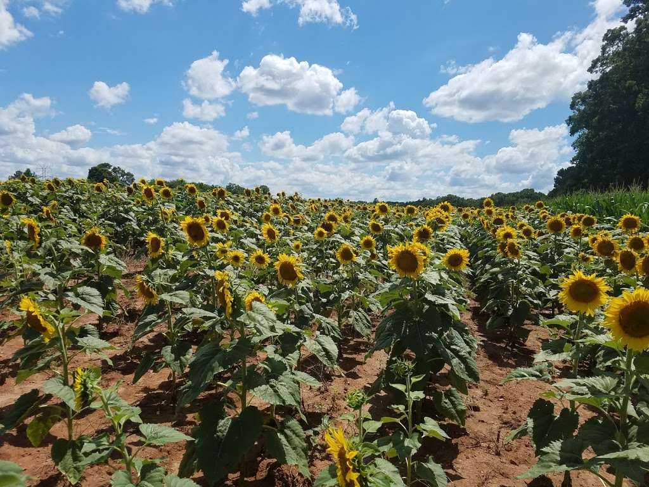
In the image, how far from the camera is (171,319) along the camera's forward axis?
157 inches

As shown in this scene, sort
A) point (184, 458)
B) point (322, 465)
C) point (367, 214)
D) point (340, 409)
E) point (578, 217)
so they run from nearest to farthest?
point (184, 458), point (322, 465), point (340, 409), point (578, 217), point (367, 214)

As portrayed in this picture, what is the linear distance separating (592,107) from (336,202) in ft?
124

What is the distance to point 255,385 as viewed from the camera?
2.46 m

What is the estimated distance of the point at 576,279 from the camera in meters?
3.35

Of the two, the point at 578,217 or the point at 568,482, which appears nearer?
the point at 568,482

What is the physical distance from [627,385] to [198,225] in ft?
13.4

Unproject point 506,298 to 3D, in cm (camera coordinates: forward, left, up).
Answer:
(681, -321, -98)

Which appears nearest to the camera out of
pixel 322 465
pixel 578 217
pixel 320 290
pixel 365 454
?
pixel 365 454

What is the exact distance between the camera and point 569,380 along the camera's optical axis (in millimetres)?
2400

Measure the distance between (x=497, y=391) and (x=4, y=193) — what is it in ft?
31.1

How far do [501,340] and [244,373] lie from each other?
5.26 meters

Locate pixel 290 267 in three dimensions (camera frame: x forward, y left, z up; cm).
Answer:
(434, 38, -27)

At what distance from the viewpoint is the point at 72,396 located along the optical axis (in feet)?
7.97

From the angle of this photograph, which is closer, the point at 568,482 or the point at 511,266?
the point at 568,482

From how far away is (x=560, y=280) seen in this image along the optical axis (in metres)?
4.62

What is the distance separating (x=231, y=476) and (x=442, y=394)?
1983mm

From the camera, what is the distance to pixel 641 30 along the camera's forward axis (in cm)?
3634

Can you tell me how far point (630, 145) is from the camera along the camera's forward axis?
1431 inches

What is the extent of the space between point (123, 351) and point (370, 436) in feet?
11.6

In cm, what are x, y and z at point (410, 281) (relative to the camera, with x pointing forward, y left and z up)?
(372, -83, -37)

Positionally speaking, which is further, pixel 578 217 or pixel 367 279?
pixel 578 217

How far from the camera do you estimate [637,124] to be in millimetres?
36438
